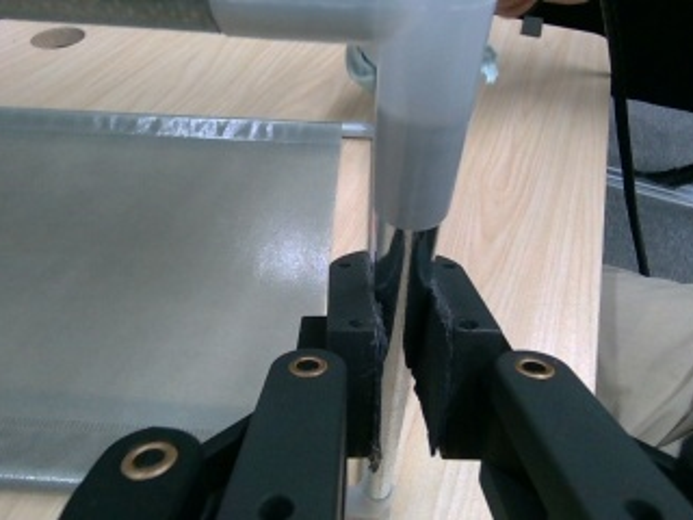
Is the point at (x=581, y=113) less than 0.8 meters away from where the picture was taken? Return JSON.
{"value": true}
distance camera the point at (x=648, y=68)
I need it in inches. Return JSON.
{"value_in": 48.5}
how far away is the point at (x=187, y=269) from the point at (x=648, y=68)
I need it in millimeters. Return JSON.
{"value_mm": 1408}
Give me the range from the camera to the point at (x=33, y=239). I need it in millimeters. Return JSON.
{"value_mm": 287}
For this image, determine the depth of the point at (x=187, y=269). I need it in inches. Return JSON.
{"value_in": 10.8}
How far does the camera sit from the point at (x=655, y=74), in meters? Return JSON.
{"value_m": 1.241}
